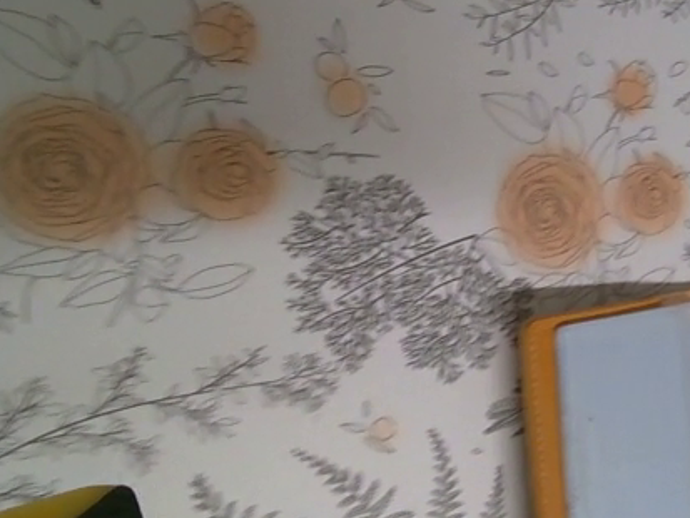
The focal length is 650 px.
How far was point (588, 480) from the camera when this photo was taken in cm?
20.7

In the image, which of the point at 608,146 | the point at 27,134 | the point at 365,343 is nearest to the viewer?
the point at 27,134

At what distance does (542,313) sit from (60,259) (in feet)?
0.482

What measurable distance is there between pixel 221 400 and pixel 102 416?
0.031 metres

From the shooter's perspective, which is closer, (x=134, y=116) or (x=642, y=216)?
(x=134, y=116)

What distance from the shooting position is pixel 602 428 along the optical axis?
20.8 cm

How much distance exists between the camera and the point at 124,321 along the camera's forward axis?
0.607 ft

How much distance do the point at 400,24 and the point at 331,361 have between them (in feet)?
0.349

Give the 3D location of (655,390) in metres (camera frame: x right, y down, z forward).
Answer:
(0.107, 0.045, 0.213)

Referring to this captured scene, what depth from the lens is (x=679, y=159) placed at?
0.746ft

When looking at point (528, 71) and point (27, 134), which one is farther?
point (528, 71)

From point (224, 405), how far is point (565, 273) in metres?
0.119

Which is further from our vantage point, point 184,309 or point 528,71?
point 528,71

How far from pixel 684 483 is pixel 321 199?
0.161 m

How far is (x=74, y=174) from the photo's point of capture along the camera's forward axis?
18.2 centimetres

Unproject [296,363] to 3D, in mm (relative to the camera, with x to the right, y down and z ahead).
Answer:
(-14, 31, 196)

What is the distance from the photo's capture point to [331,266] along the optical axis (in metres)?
0.198

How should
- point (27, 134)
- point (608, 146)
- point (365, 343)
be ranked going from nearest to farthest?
point (27, 134) < point (365, 343) < point (608, 146)

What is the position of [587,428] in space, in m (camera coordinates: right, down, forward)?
(0.080, 0.056, 0.206)

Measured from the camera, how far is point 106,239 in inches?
7.25

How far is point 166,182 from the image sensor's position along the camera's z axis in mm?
188

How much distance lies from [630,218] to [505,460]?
96mm

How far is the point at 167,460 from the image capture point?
0.187 meters
